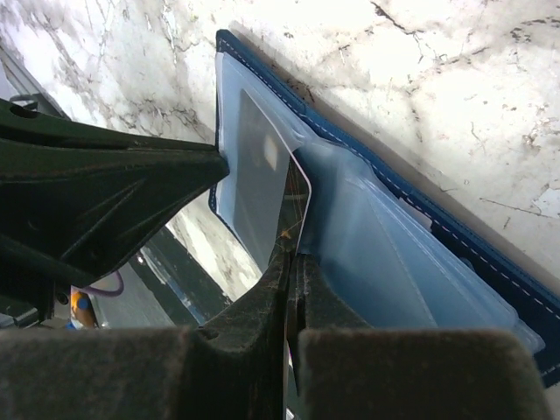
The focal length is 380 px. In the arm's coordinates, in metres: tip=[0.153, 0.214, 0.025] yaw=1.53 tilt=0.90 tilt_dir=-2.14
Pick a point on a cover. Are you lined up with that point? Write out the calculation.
Cover: at (499, 271)
Spot straight below the gripper: (322, 245)
Error right in the image ≈ 0.070 m
Error up in the image ≈ 0.025 m (measured in the arm's xy plane; from this camera angle, the point appears below the landing spot)
Image right, in the arm's axes = (cos(yaw), sin(yaw)) = (cos(1.53), sin(1.53)) = (0.041, 0.999)
Image up, in the arm's axes = (-sin(yaw), cos(yaw)) = (-0.999, 0.041)
Move = error right * image right + error up * image up = 0.070 * (0.041, 0.999) + 0.025 * (-0.999, 0.041) = (-0.022, 0.071) m
Target = tip + move = (0.153, 0.214) + (-0.022, 0.071) = (0.131, 0.285) m
Length of the move = sqrt((-0.022)^2 + 0.071^2) = 0.074 m
Lined up (within 0.02 m)? 0.074 >= 0.02, so no
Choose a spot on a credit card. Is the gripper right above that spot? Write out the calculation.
Credit card: at (291, 206)
Spot straight below the gripper: (322, 245)
Error right in the image ≈ -0.002 m
Error up in the image ≈ 0.022 m
Image right, in the arm's axes = (cos(yaw), sin(yaw)) = (cos(1.53), sin(1.53)) = (0.041, 0.999)
Image up, in the arm's axes = (-sin(yaw), cos(yaw)) = (-0.999, 0.041)
Move = error right * image right + error up * image up = -0.002 * (0.041, 0.999) + 0.022 * (-0.999, 0.041) = (-0.022, -0.001) m
Target = tip + move = (0.153, 0.214) + (-0.022, -0.001) = (0.131, 0.213) m
Length of the move = sqrt((-0.022)^2 + (-0.001)^2) = 0.022 m
Lined up (within 0.02 m)? 0.022 >= 0.02, so no
